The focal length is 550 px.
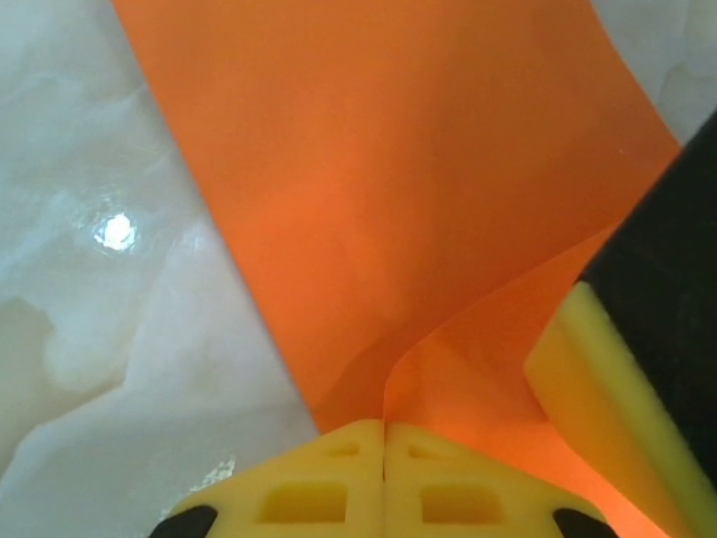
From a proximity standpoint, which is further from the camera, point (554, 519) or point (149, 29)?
point (149, 29)

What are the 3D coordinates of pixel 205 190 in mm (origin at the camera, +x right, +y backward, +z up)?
(-29, -104, 15)

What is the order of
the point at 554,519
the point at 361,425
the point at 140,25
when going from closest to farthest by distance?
the point at 554,519 → the point at 361,425 → the point at 140,25

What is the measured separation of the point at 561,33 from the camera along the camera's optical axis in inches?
4.62

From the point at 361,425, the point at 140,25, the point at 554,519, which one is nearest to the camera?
the point at 554,519

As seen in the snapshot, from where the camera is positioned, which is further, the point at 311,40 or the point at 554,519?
the point at 311,40

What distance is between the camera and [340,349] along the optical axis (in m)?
0.10

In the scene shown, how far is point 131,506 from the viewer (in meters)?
0.09

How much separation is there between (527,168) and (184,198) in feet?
0.22

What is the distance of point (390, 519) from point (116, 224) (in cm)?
7.2

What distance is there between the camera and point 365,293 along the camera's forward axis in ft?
0.34

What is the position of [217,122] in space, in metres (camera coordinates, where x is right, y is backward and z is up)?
(-0.027, -0.106, 0.029)

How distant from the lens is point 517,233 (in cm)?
10.7

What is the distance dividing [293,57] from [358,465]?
0.08 metres

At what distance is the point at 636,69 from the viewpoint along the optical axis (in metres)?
0.12

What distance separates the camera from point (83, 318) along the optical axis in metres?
0.10

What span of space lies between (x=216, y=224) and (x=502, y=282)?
0.06 m

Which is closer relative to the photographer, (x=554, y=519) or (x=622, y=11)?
(x=554, y=519)

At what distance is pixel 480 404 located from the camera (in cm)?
9.8

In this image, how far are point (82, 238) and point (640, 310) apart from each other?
0.303 ft

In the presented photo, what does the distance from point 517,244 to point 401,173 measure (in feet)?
0.09

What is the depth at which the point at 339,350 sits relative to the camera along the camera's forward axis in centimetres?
10.0

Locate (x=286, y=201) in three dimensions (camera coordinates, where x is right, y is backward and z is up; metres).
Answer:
(-0.014, -0.104, 0.013)
